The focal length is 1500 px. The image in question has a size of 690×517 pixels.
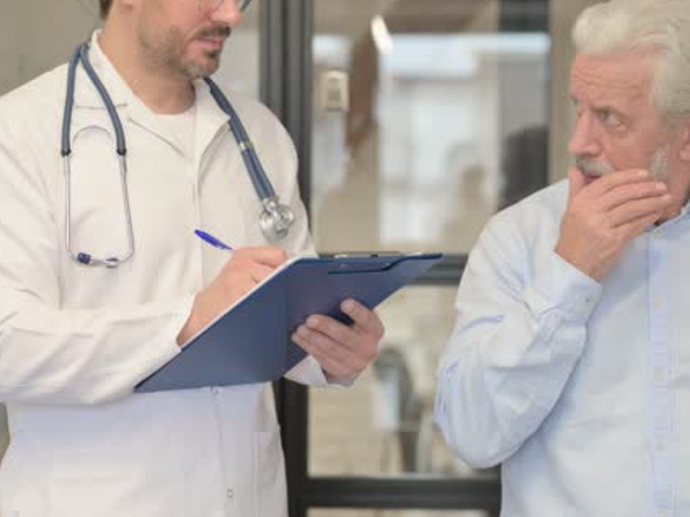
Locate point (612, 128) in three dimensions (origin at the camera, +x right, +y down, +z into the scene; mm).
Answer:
(406, -198, 2275)

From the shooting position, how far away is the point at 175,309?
227 centimetres

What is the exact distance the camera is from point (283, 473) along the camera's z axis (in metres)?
2.61

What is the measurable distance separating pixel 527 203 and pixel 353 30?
1.15 metres

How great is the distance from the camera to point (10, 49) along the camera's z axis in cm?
352

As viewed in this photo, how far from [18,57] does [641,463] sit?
1938 mm

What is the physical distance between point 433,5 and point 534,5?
0.23 m

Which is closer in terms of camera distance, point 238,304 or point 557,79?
point 238,304

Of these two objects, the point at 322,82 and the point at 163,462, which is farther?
the point at 322,82

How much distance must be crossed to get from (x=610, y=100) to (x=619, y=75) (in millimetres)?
39

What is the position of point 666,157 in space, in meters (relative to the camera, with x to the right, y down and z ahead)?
(0.49, -0.15, 2.29)

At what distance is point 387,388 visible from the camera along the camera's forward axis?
3.50 m

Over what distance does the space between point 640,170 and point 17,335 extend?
0.97 m

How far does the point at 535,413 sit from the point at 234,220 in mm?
647

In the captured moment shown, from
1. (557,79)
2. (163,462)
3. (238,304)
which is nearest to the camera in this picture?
(238,304)

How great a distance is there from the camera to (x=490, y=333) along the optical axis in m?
2.27

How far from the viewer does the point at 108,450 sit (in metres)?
2.39

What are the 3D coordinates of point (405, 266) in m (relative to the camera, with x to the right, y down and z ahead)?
(0.09, 0.01, 2.16)

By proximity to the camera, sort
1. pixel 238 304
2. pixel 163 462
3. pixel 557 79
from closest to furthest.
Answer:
1. pixel 238 304
2. pixel 163 462
3. pixel 557 79

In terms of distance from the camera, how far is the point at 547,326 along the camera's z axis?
2.17 metres

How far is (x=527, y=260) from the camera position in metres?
2.35

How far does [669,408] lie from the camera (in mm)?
2230

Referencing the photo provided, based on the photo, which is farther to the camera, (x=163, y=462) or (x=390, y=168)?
(x=390, y=168)
